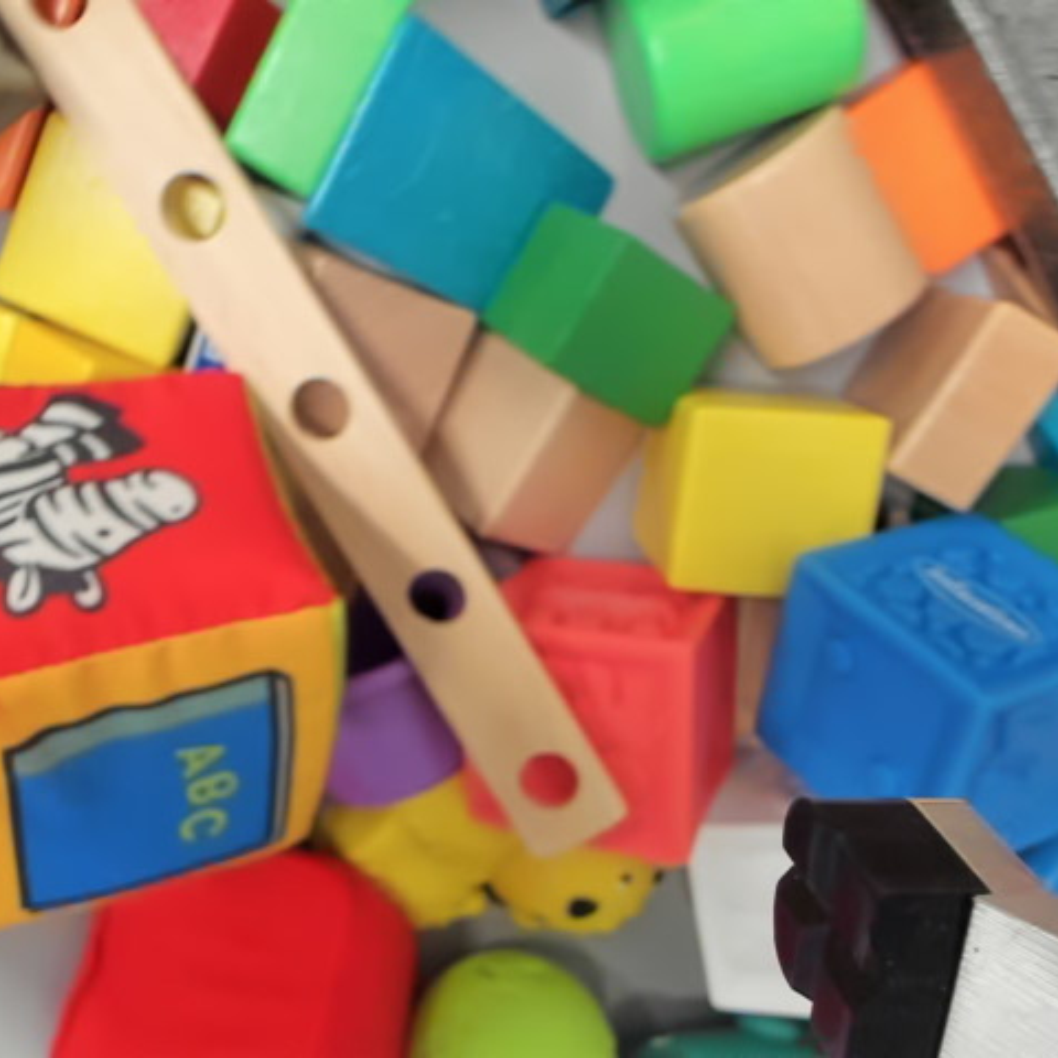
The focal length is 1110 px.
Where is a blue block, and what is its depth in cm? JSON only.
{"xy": [439, 186], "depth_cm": 24.7}
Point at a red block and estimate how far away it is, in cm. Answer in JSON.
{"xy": [640, 651], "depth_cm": 25.2}
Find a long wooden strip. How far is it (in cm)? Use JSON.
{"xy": [104, 71], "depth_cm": 23.8}
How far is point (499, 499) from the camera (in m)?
0.282
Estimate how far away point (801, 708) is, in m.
0.267
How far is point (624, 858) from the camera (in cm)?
29.8
